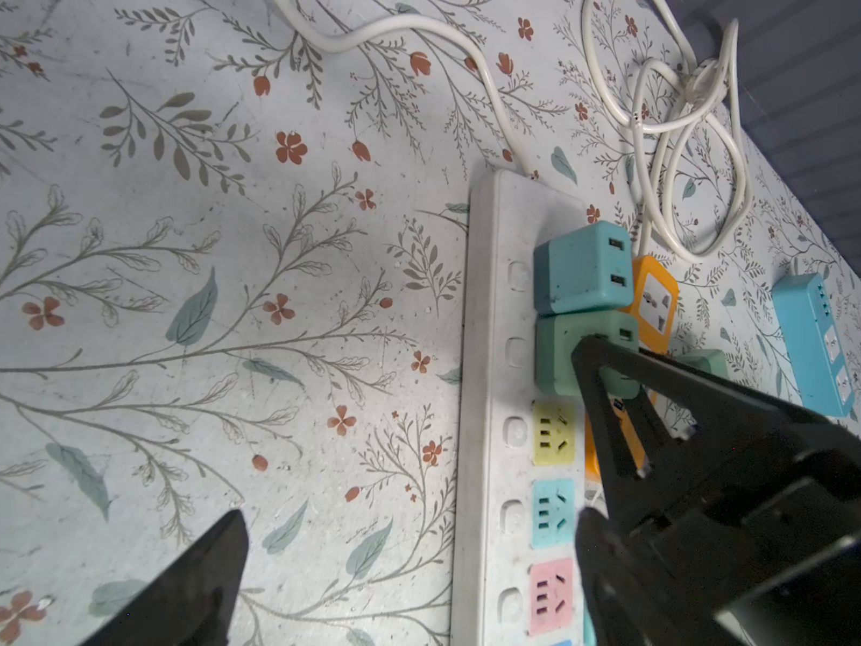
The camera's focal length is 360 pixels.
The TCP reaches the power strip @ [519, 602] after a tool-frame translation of 5.9 centimetres to the right, 12.5 centimetres down and 4.7 centimetres forward.
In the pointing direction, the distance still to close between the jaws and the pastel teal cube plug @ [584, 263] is 11.7 centimetres.
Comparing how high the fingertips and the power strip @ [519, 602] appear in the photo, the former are higher.
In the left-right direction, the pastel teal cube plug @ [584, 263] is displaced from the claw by 9.0 centimetres to the right.
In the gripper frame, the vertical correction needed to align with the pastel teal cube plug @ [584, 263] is 2.9 centimetres up.
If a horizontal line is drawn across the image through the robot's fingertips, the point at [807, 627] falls below it.
